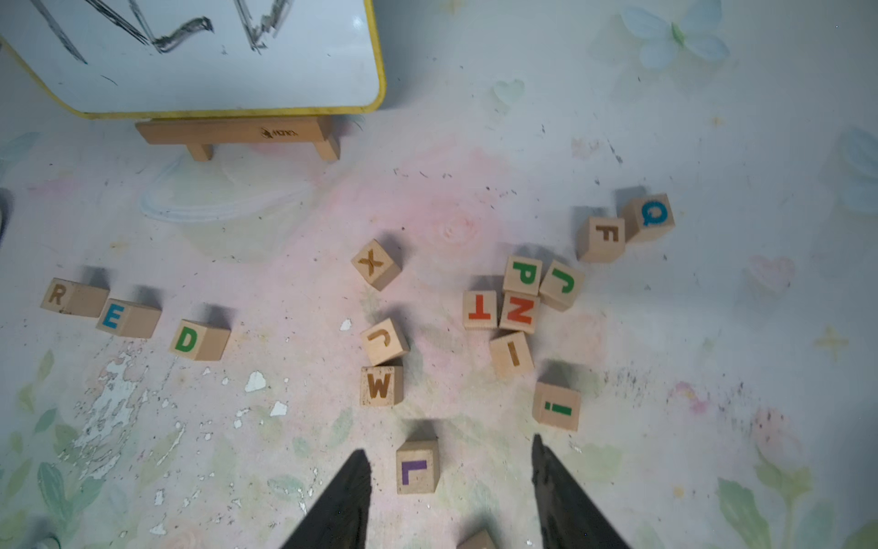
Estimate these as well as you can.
To give the small light-wood letter cube located at 385,344 more sideways clearance from the light-wood letter block located at 647,214, which way should the small light-wood letter cube located at 385,344 be slid in the image, right or left? Format: JSON
=> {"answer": "left"}
A vertical partition drawn in the image halfway between the small light-wood letter cube located at 385,344 and the light-wood letter block located at 647,214 splits the picture in two. Which part holds the small light-wood letter cube located at 385,344: left or right? Format: JSON
=> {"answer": "left"}
